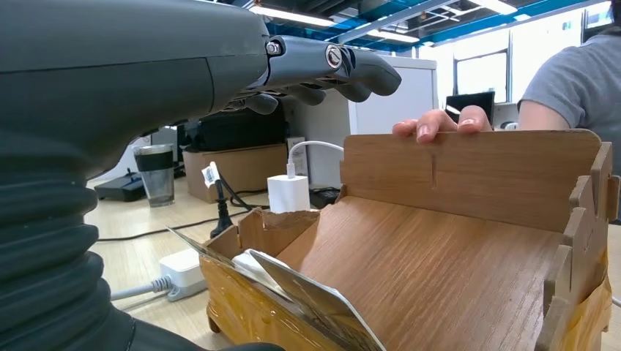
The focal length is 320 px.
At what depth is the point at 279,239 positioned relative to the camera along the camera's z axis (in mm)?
266

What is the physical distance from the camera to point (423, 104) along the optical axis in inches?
20.57

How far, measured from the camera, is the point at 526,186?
0.661ft

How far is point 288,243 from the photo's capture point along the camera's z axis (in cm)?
27.0

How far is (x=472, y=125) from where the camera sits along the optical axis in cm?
21.7

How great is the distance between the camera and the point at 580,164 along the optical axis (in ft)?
0.589
